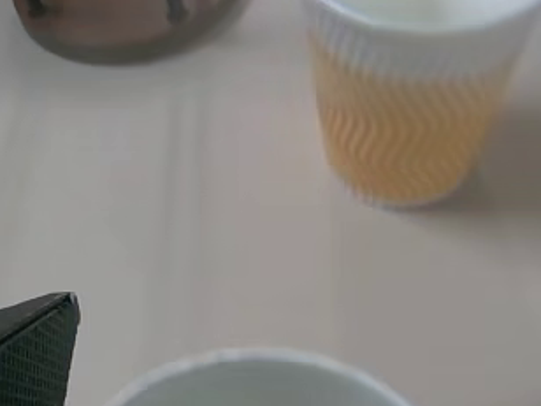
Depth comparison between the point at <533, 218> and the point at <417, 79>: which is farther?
The point at <533, 218>.
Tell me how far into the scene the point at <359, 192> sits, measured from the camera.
0.251 metres.
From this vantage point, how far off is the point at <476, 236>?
0.238 metres.
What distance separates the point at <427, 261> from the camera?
0.234 metres.
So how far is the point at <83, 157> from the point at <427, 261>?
0.135 metres.
